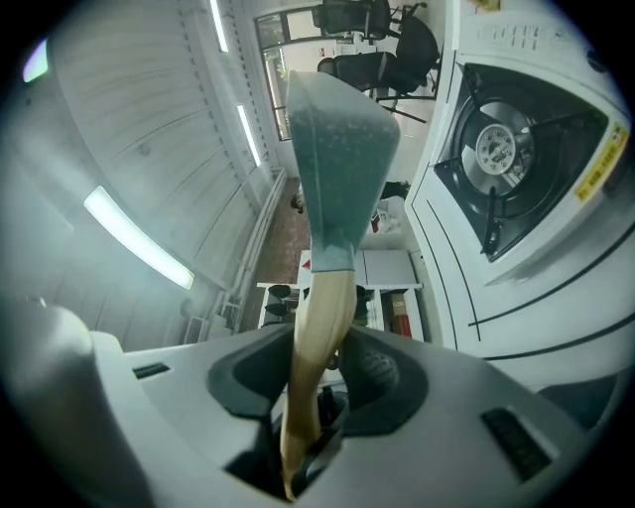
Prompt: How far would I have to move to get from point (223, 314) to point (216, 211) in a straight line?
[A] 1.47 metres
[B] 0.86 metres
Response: [A]

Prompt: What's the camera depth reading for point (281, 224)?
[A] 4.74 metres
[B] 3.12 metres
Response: [B]

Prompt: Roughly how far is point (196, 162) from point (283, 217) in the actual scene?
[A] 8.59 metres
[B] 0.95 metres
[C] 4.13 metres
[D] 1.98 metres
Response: [D]

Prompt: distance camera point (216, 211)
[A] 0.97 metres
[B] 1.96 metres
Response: [B]

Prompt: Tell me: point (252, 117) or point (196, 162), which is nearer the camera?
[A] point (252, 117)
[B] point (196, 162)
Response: [B]

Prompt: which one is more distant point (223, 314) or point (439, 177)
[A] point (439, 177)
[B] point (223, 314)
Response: [B]

